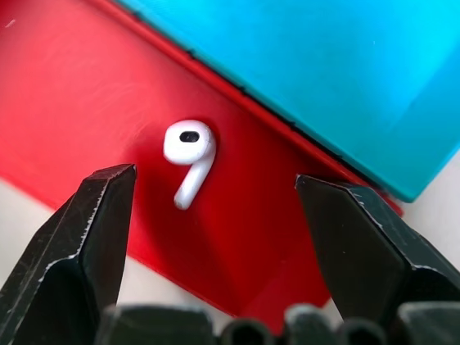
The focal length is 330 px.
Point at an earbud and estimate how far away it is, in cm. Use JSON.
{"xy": [190, 144], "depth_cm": 10.3}
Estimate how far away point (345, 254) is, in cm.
7.5
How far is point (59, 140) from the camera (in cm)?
11.5
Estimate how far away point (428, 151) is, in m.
0.091
